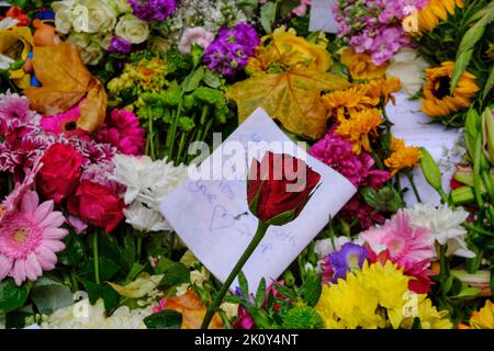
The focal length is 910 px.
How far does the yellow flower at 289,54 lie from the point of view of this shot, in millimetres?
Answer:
Approx. 1006 mm.
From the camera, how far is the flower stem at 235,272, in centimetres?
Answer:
Approx. 67 cm.
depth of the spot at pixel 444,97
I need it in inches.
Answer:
Approx. 37 in.
